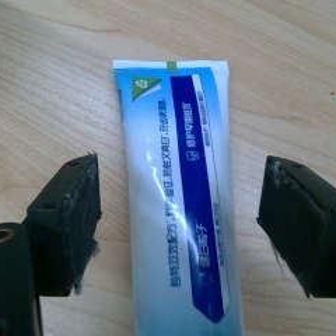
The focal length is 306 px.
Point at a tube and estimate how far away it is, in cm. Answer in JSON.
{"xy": [182, 203], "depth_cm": 11.5}
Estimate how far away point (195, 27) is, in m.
0.169
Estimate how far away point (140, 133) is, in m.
0.130
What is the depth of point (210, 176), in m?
0.121
